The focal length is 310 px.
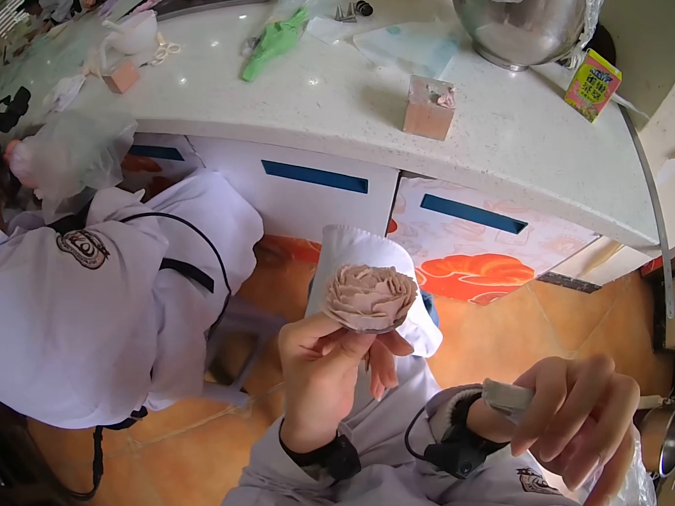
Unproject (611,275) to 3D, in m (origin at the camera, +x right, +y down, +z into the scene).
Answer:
(1.070, 0.088, 0.834)

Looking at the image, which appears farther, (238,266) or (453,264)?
(453,264)

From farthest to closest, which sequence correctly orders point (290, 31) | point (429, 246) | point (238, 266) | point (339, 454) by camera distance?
point (429, 246) → point (238, 266) → point (290, 31) → point (339, 454)

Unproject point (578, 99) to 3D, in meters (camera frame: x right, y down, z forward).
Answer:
(0.383, -0.239, 0.325)

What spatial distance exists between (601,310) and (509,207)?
1.009 m

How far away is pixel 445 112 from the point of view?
0.281 meters

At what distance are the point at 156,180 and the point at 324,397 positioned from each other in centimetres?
82.3

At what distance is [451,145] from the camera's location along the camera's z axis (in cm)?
31.8

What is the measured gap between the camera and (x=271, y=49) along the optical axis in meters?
0.367

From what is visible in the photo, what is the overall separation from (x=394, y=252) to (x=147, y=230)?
1.170ft

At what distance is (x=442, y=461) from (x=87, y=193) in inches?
19.27

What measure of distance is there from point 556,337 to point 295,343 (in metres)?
1.214

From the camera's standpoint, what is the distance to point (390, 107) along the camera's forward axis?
1.115 ft

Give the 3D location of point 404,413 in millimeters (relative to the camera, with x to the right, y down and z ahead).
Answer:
(104, 244, 415)

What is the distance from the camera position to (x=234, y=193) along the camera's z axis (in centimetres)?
69.1

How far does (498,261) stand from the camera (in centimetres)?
70.1

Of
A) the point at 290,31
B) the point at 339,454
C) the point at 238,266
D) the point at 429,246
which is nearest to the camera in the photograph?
the point at 339,454

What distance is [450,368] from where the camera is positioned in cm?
99.3

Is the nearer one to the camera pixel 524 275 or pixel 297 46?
pixel 297 46

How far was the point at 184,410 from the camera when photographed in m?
0.892

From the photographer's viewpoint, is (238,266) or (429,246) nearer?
(238,266)

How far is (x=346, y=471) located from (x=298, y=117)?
42.2 cm

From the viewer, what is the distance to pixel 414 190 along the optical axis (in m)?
0.540
